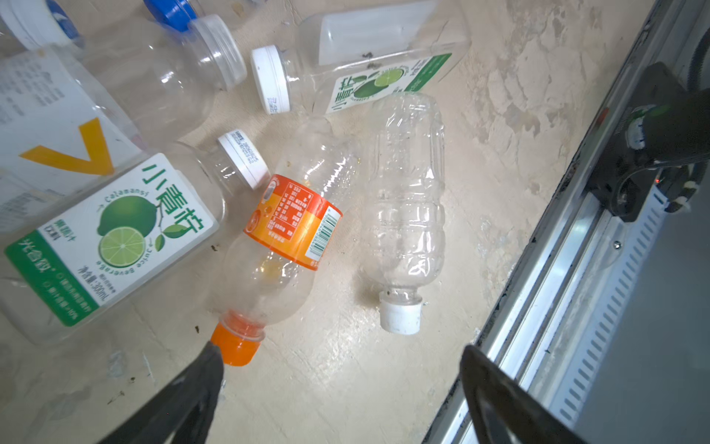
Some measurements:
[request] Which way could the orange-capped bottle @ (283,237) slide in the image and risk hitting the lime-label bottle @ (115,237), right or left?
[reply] left
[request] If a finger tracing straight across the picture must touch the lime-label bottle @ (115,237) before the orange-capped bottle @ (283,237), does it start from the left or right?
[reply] left
